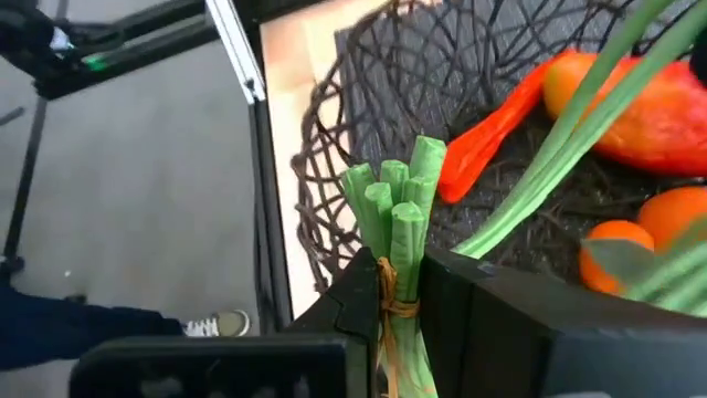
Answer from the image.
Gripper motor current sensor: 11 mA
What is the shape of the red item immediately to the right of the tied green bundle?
Long, narrow and tapered
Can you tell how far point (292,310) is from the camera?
Close to 27.7 cm.
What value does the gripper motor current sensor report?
11 mA
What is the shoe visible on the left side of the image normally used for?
Protecting the foot while walking
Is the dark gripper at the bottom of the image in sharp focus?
No, the gripper at the bottom of the image appears blurred.
